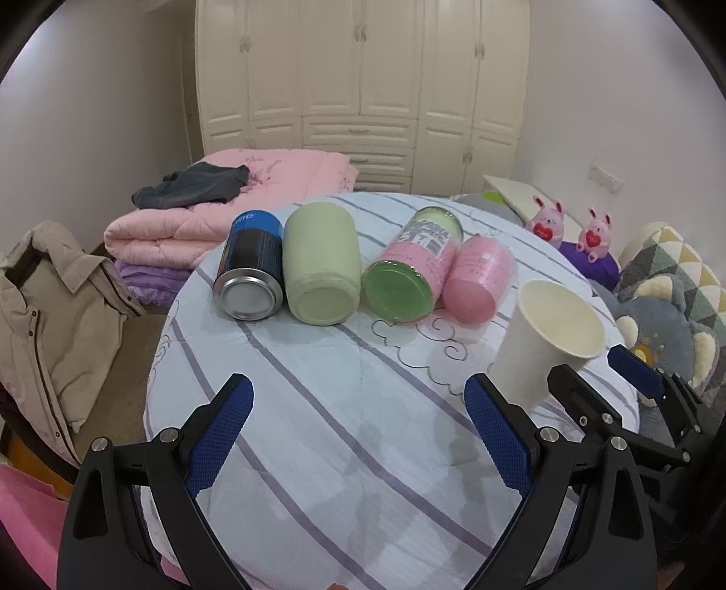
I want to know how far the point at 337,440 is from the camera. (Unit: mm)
166 mm.
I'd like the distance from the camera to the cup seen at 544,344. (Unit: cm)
12.7 cm.
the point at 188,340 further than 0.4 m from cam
No.
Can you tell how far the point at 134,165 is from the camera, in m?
1.767 m.
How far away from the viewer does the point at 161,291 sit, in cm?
86.8 cm.
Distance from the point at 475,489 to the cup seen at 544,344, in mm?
102 mm.
